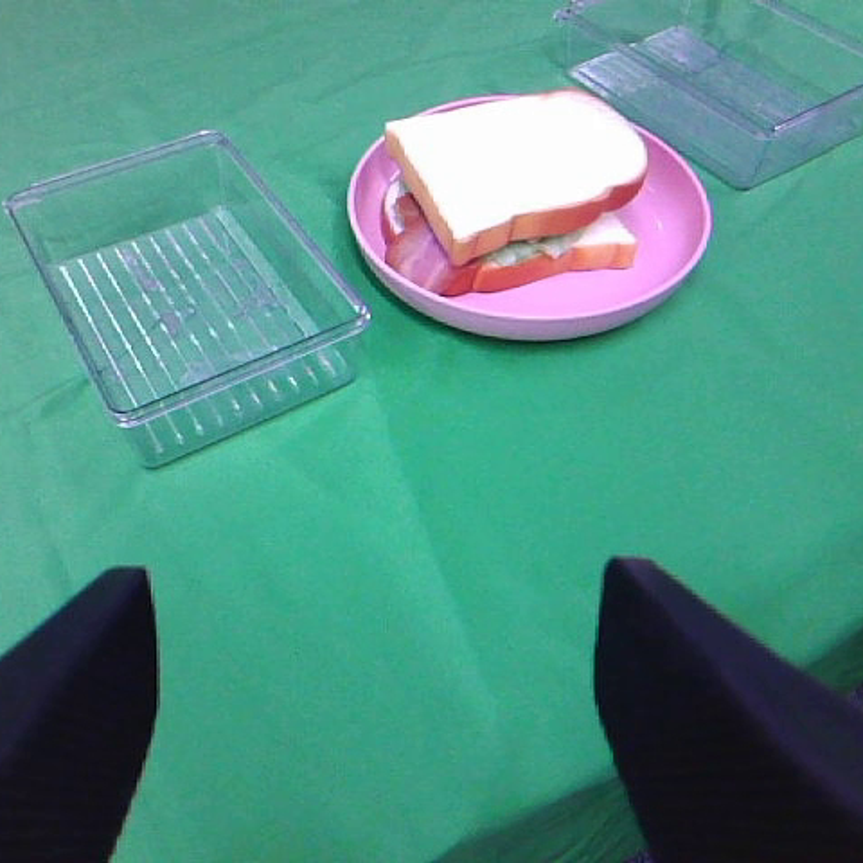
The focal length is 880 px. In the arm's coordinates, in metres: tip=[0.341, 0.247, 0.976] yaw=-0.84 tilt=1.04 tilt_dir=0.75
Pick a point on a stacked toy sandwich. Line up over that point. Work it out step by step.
Stacked toy sandwich: pixel (524, 193)
Going straight down, the gripper lands: below the image
Error right in the image ≈ 0.085 m
Error up in the image ≈ 0.340 m
Image right, in the arm's axes = (cos(yaw), sin(yaw)) = (cos(-0.84), sin(-0.84)) = (0.667, -0.745)
Image up, in the arm's axes = (-sin(yaw), cos(yaw)) = (0.745, 0.667)
Move = error right × image right + error up × image up = 0.085 × (0.667, -0.745) + 0.340 × (0.745, 0.667) = (0.310, 0.163) m
Goal = tip + move = (0.341, 0.247) + (0.310, 0.163) = (0.651, 0.410) m
Length of the move = √(0.310² + 0.163²) = 0.350 m
Lined up already (within 0.02 m)? 0.350 ≥ 0.02, so no
